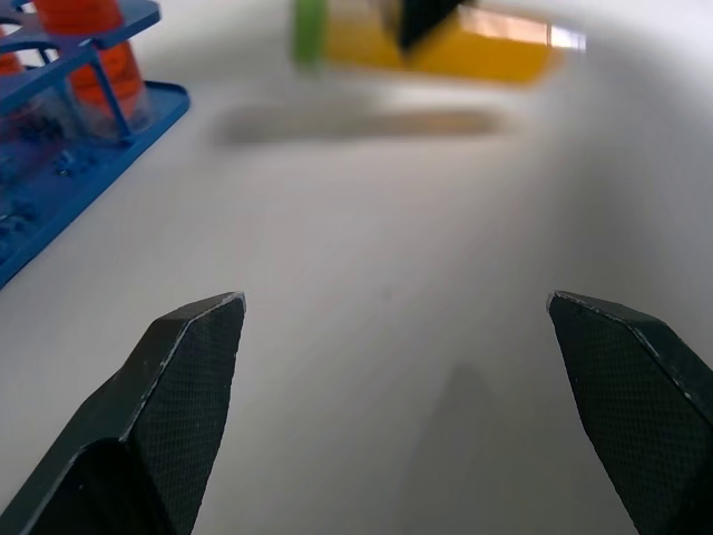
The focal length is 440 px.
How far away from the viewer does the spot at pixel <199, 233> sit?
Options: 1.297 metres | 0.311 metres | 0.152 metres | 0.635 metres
0.152 metres
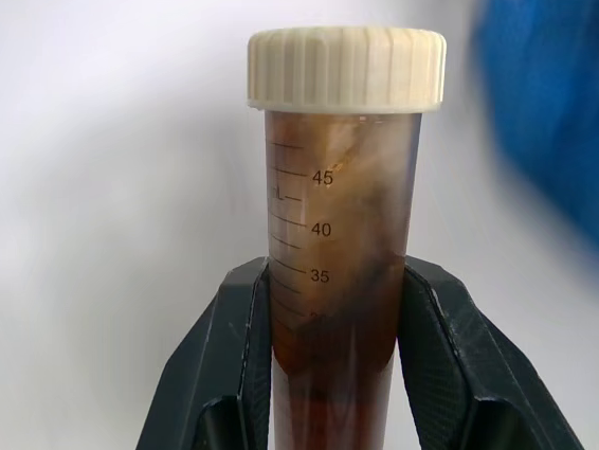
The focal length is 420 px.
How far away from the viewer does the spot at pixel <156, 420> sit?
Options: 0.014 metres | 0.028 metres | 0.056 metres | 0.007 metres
0.056 metres
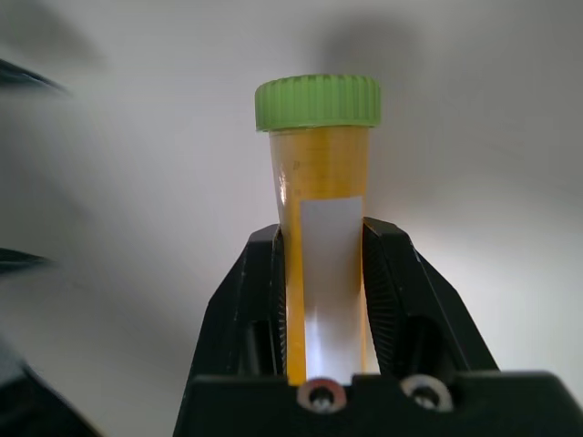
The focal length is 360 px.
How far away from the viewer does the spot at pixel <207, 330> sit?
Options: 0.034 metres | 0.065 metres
0.065 metres
